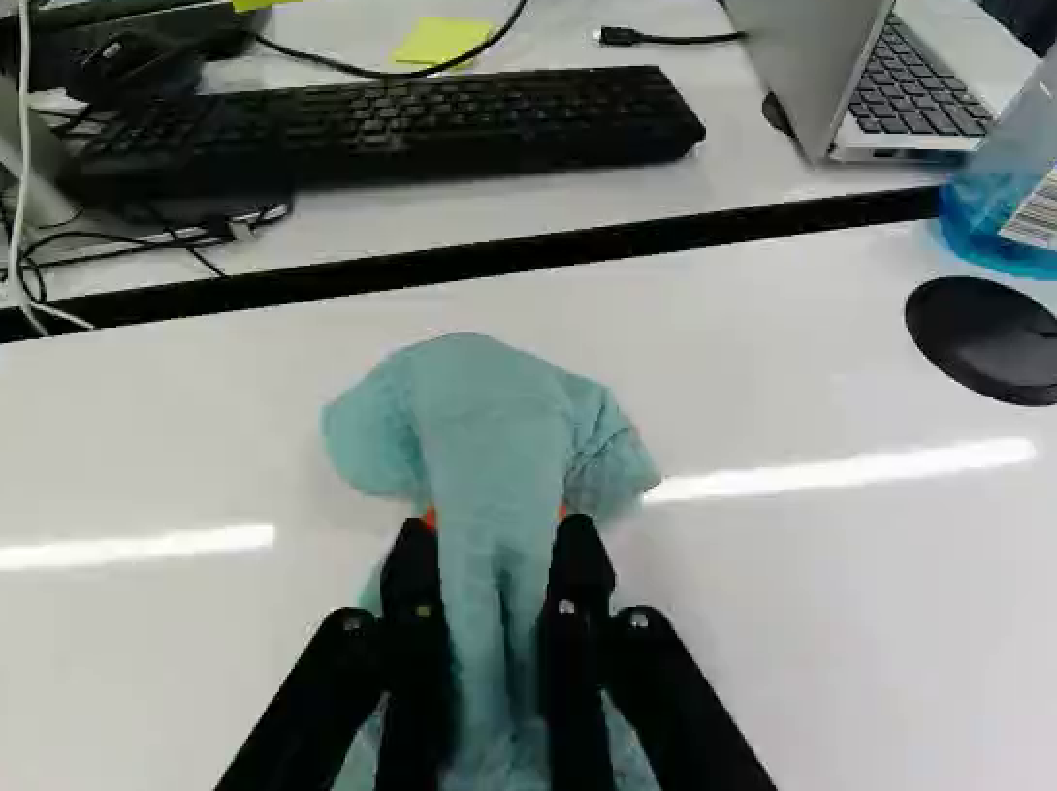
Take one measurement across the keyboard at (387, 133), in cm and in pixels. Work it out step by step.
Physical size ≈ 43.0 cm
Edge pixels: (73, 157), (694, 111)
Size in the image = √((694 - 73)² + (157 - 111)²) = 623 px
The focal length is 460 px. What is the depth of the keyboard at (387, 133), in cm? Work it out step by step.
Depth = focal length × physical size / size in the image = 460 × 43.0 / 623 = 31.7 cm
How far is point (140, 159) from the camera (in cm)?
30.9
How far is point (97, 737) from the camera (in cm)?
17.1
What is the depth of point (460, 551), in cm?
12.4
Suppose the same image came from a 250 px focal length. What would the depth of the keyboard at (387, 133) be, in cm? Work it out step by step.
Depth = focal length × physical size / size in the image = 250 × 43.0 / 623 = 17.3 cm
